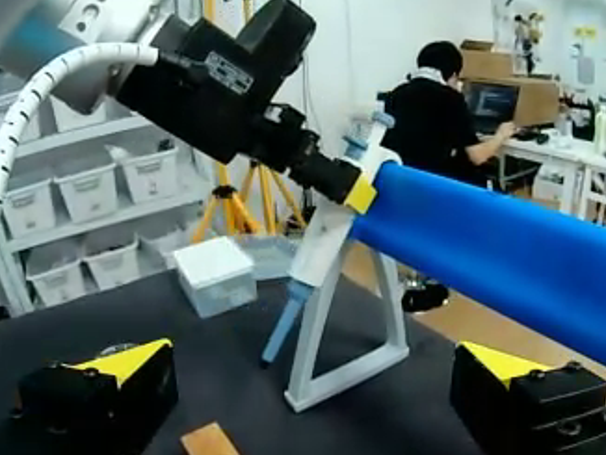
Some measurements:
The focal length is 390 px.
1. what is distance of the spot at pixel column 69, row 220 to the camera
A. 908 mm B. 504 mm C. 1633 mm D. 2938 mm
C.
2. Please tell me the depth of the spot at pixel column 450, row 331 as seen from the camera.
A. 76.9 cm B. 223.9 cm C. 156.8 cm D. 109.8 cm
C.
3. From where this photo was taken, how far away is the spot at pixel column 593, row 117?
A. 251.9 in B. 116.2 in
B.
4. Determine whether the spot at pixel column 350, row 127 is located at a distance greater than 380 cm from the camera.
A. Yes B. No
B.
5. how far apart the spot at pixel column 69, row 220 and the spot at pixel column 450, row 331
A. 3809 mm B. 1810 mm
B.
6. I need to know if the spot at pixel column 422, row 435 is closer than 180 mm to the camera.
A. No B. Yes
A.
